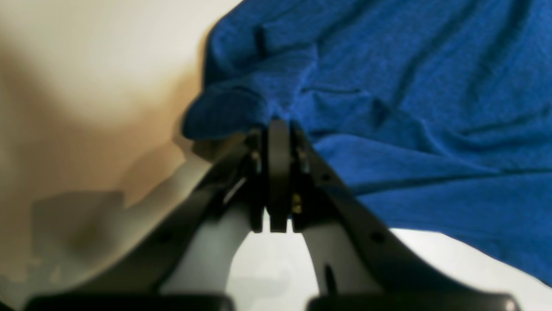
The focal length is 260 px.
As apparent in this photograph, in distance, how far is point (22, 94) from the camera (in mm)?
159

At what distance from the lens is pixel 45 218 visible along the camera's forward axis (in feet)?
0.504

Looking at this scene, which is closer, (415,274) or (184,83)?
(415,274)

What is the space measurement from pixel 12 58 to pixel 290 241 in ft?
0.699

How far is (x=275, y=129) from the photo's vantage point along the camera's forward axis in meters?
0.112

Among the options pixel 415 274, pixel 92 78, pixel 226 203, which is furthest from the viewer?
pixel 92 78

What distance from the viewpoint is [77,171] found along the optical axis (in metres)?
0.157

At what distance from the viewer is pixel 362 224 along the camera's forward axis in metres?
0.067

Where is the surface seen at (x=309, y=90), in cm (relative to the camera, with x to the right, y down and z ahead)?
(2.1, -4.0, 16.1)

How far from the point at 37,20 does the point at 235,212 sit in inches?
7.59

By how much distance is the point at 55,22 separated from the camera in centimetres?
16.5

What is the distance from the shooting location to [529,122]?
0.617 feet

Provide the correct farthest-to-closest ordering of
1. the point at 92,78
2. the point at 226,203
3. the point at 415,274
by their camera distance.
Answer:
the point at 92,78
the point at 226,203
the point at 415,274

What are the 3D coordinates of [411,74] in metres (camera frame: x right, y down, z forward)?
(0.096, -0.058, 0.185)

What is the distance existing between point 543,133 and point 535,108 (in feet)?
0.064

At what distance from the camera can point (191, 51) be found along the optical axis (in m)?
0.170

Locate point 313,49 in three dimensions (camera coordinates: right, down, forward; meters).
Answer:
(0.025, -0.070, 0.172)

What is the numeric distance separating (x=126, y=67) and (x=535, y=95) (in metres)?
0.291

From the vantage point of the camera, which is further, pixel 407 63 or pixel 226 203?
pixel 407 63

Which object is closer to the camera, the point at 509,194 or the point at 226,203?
the point at 226,203

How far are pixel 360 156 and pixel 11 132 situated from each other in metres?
0.216

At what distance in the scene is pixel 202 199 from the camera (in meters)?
0.076

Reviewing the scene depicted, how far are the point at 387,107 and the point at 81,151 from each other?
7.65 inches
